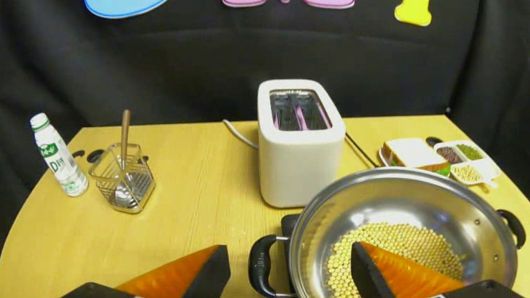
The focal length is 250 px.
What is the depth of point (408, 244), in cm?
27.8
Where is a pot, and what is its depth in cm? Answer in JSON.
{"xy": [400, 238], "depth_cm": 28.7}
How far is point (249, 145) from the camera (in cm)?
57.9
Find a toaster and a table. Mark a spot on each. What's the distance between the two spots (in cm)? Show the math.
Toaster: pixel (299, 145), depth ≈ 32.9 cm
Table: pixel (179, 215), depth ≈ 38.7 cm
Difference across the image ≈ 24.7 cm
Depth difference = 38.7 - 32.9 = 5.8 cm
Total distance = √(difference across the image² + depth difference²) = √(24.7² + 5.8²) = 25.4 cm
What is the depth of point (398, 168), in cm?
31.1
